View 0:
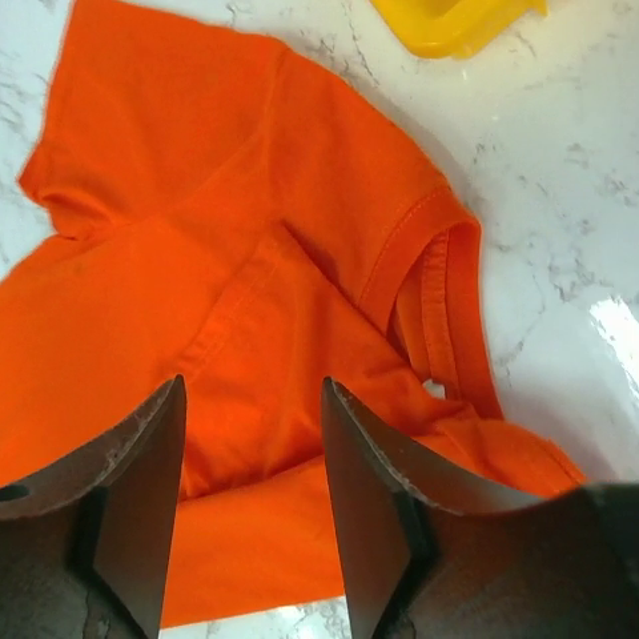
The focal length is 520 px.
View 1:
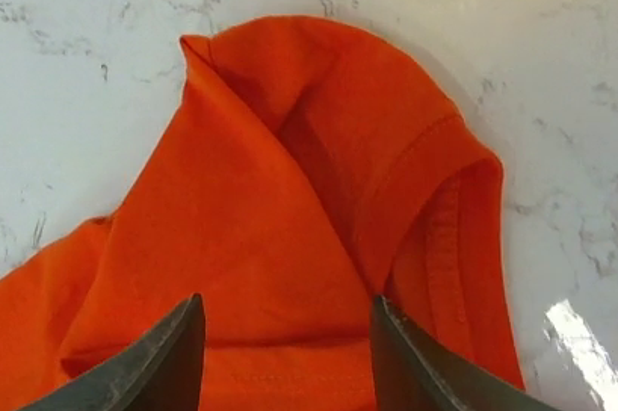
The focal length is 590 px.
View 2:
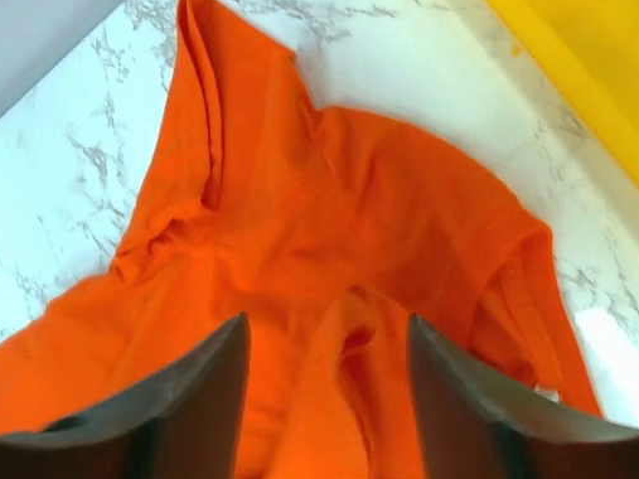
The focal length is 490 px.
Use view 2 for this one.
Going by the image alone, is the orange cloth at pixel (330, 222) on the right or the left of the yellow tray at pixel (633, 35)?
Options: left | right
left
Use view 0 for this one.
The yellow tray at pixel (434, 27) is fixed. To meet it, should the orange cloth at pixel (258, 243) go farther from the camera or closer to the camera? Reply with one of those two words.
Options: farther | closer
closer
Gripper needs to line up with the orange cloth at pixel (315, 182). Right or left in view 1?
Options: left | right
right
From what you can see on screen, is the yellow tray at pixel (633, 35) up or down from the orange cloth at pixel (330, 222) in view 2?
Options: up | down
up
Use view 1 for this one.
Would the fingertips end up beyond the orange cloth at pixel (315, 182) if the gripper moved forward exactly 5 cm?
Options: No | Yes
No
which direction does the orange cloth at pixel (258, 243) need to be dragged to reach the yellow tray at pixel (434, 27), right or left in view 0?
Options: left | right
right
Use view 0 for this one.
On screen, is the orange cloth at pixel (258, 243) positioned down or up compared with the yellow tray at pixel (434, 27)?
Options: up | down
down
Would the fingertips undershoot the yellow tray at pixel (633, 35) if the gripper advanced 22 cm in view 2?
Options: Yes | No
No
